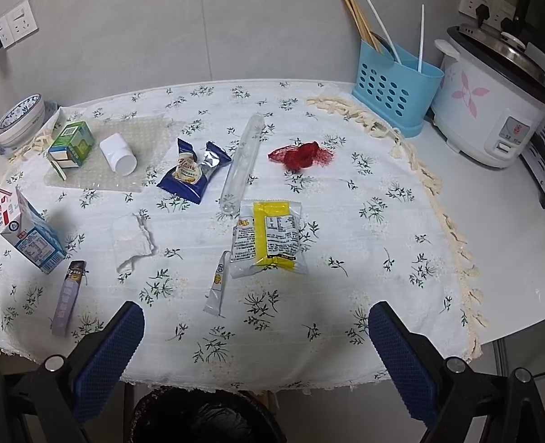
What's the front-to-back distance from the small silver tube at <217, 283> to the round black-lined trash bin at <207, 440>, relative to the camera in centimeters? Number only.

22.4

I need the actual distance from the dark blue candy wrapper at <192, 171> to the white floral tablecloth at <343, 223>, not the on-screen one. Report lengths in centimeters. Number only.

21.4

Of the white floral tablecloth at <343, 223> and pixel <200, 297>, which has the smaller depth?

pixel <200, 297>

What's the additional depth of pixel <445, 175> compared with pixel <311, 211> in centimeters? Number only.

5.4

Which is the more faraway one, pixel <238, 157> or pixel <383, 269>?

pixel <238, 157>

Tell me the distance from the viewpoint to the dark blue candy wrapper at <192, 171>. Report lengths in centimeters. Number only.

37.3

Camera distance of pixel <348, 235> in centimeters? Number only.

33.5

